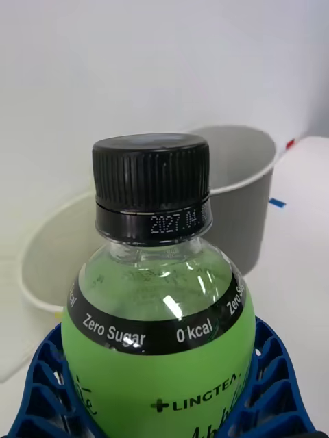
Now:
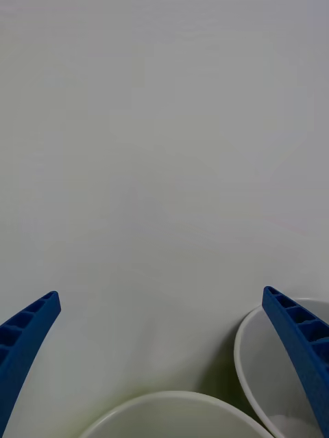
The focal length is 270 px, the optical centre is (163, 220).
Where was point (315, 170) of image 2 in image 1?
[179, 25]
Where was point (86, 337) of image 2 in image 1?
[33, 159]
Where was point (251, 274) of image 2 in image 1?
[149, 117]
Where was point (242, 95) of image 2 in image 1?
out of view
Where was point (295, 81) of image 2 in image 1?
out of view
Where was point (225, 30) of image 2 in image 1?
out of view
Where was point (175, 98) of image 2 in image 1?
out of view
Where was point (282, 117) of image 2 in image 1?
out of view
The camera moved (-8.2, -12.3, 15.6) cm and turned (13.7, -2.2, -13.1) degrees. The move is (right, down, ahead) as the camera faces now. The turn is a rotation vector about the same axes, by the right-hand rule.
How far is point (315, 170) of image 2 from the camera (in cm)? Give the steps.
Same point in image 1: (179, 25)
Lens distortion: small
With the camera's turn undone = (179, 25) rotated by (-13.7, 2.2, 13.1) degrees = (219, 117)
Shift in x = 219 - 315 = -96 px
Pixels from centre = 219 - 163 = 56 px
Depth = (focal length * move right - pixels from centre * move ahead) / shift = (270 * (-8.2) - 56 * 15.6) / (-96) = (-2214 - 873.6) / (-96) = -3087.6 / (-96) = 32.2 cm
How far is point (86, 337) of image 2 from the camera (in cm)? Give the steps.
Same point in image 1: (33, 159)
Lens distortion: small
With the camera's turn undone = (33, 159) rotated by (-13.7, 2.2, 13.1) degrees = (59, 199)
Shift in y = 199 - 337 = -138 px
Pixels from centre = 199 - 220 = -21 px
Depth = (focal length * move down - pixels from centre * move ahead) / shift = (270 * (-12.3) - (-21) * 15.6) / (-138) = (-3321 - (-327.6)) / (-138) = -2993.4 / (-138) = 21.7 cm
